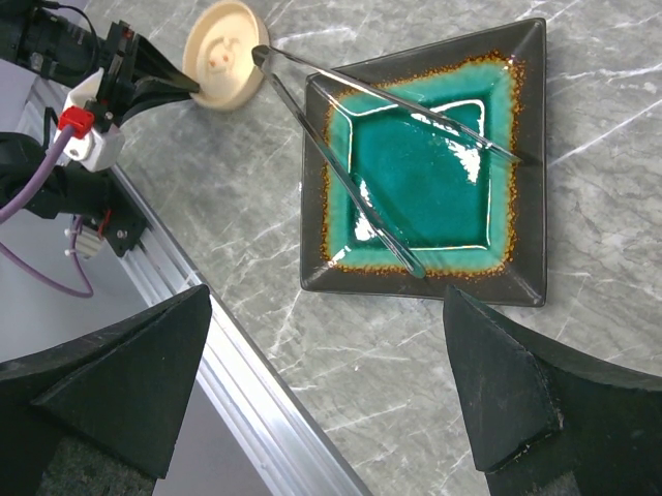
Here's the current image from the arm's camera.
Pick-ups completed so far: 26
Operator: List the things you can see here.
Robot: There is a square green plate with a dark rim, metal tongs, a small round cream dish, a metal rail, black gripper fingers and part of a black robot arm with a purple cable.
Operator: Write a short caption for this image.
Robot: Metal tongs resting on a square green plate
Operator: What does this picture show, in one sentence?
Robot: A robot's wrist camera looks down at a grey marbled surface with metal tongs lying across a square plate and a small round dish beside it.
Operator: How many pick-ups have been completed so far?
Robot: 26 pick-ups
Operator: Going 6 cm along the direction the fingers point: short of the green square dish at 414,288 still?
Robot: Yes.
